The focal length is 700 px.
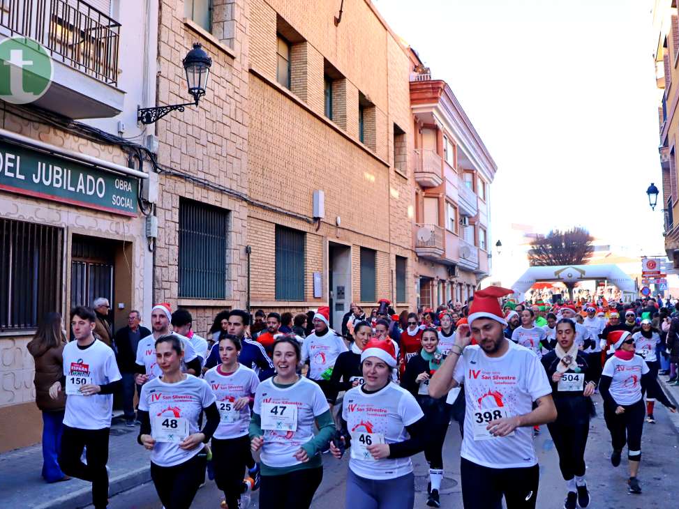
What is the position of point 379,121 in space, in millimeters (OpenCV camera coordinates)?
(1425, -4754, 25056)

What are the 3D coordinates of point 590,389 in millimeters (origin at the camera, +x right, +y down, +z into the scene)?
(2642, 1420, 7280)

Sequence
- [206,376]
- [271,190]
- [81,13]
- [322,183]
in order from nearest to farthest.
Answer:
[206,376] → [81,13] → [271,190] → [322,183]

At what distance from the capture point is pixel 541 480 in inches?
315

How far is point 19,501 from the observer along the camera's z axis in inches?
276

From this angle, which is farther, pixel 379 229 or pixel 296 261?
pixel 379 229

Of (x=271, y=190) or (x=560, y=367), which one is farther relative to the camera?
(x=271, y=190)

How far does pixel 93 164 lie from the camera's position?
10.6m

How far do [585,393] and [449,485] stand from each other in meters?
1.83

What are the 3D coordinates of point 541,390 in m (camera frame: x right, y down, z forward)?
(1.30, 0.88, 4.48)

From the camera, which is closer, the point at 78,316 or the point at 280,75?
the point at 78,316

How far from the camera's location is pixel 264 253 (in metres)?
16.2

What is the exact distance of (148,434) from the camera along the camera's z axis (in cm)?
541

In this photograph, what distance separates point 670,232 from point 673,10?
751cm

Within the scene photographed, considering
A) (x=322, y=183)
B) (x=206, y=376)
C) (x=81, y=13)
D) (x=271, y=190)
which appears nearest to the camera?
(x=206, y=376)

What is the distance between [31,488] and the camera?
752 centimetres

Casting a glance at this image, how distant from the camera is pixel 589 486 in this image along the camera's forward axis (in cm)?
782

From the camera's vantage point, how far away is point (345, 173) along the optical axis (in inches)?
848

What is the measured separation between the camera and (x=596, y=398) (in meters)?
15.2

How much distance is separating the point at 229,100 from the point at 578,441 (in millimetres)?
10311

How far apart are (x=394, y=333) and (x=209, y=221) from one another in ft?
14.4

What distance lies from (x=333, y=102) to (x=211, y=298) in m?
9.68

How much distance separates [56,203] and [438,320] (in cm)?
1115
